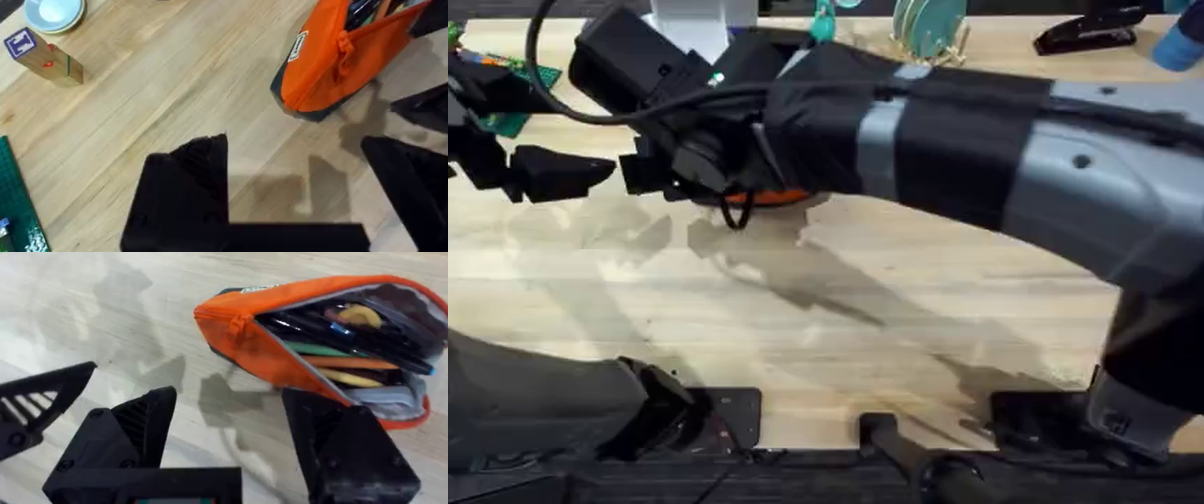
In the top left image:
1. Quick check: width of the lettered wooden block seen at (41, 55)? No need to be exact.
39 mm
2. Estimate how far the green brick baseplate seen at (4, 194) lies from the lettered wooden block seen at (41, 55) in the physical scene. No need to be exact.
179 mm
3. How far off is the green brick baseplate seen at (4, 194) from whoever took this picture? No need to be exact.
357 mm
